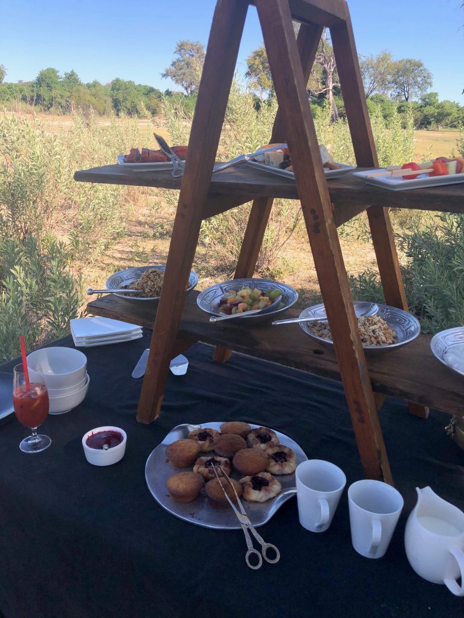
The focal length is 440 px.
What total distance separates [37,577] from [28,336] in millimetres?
1953

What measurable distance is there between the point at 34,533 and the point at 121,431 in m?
0.30

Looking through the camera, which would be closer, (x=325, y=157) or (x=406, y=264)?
(x=325, y=157)

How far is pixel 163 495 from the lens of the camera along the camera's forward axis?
1033 millimetres

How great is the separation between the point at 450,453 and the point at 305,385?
0.50 metres

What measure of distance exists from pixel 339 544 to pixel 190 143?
951mm

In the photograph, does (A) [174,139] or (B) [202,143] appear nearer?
(B) [202,143]

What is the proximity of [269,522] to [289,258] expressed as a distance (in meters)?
4.26

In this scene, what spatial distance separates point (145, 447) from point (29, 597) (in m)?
0.42

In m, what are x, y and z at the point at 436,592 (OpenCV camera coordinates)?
(0.37, 0.52, 0.81)

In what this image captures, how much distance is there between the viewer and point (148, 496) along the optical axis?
104cm

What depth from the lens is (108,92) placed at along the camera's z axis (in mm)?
15828

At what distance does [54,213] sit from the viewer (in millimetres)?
4531

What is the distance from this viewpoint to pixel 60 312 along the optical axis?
9.41 feet

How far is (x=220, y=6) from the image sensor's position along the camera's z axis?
0.94 metres

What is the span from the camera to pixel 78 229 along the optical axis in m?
4.79

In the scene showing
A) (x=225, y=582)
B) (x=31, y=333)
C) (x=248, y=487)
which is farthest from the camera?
(x=31, y=333)

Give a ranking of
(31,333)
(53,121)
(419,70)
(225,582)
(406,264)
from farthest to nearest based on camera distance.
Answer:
1. (419,70)
2. (53,121)
3. (406,264)
4. (31,333)
5. (225,582)

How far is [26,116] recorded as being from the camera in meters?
4.39

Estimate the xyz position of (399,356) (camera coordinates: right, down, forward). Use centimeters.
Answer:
(42, 12, 112)

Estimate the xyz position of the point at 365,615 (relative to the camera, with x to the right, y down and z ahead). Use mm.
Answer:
(233, 535, 774)

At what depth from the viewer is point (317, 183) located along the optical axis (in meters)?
0.87

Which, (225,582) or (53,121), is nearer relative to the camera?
(225,582)
